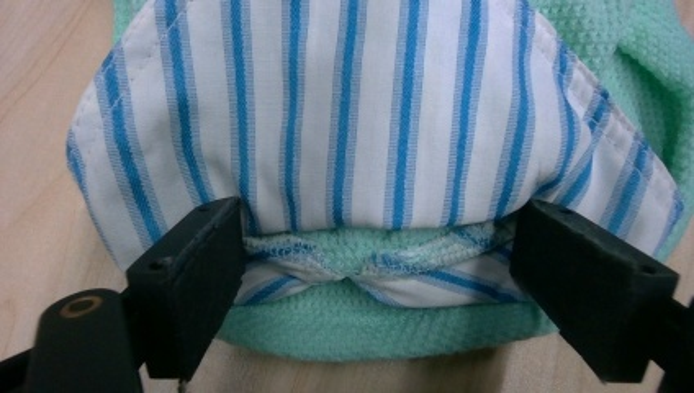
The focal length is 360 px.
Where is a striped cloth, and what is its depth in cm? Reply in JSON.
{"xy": [387, 115], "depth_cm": 8.0}
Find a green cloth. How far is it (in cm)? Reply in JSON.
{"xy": [326, 323], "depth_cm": 9.1}
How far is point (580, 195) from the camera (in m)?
0.086
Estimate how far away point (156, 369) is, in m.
0.064
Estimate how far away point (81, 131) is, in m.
0.080
